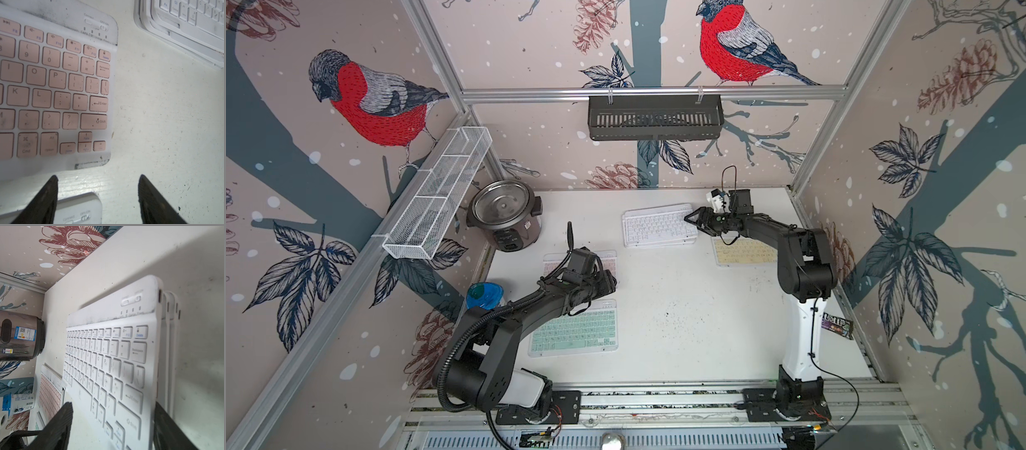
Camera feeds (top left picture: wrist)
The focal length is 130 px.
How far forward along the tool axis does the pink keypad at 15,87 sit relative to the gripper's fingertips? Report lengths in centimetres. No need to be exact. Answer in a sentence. Looking down the gripper's axis, the fingertips are behind the pink keypad at 15,87 by 3 centimetres.
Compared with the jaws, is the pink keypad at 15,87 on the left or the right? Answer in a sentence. With respect to the fingers, the pink keypad at 15,87 is located on the left.
